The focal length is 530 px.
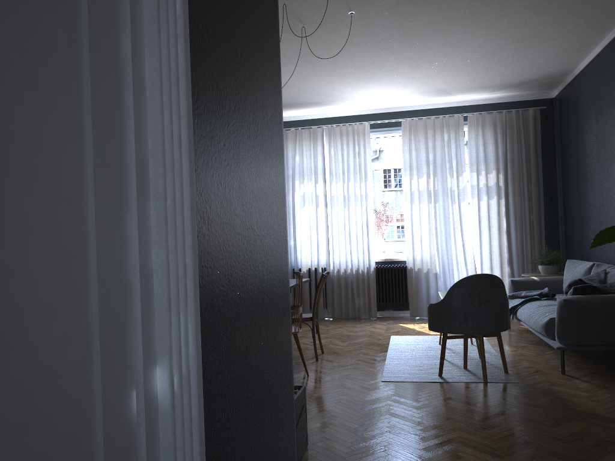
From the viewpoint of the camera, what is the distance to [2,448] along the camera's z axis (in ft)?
2.31

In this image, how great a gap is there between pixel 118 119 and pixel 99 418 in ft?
1.78

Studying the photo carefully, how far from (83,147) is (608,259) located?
5795 millimetres

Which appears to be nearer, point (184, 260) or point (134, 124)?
point (134, 124)

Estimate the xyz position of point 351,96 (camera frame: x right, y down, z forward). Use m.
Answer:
(0.57, -1.87, 6.97)

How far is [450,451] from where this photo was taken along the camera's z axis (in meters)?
2.69

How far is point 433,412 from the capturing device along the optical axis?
332cm

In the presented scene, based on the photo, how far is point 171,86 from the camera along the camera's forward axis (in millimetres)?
1096

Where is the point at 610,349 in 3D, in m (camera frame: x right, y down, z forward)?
(2.27, 0.83, 3.99)

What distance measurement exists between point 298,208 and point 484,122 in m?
2.83

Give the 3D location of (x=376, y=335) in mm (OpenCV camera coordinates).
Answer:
(797, 1114, 6122)

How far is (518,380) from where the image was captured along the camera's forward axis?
398 centimetres

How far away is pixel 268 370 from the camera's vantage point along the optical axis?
1.86 meters

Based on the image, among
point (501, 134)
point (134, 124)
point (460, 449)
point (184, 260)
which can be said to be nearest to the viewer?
point (134, 124)

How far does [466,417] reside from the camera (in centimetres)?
319

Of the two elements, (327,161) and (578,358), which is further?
(327,161)

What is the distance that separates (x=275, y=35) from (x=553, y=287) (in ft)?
16.2

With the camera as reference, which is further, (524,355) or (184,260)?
(524,355)

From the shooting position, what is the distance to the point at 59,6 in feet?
2.82

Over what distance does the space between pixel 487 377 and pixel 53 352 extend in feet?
12.5

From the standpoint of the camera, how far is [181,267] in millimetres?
1091

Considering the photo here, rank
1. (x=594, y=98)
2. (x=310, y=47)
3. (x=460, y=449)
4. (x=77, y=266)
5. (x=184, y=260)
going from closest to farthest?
1. (x=77, y=266)
2. (x=184, y=260)
3. (x=460, y=449)
4. (x=310, y=47)
5. (x=594, y=98)

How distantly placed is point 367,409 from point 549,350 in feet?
7.98
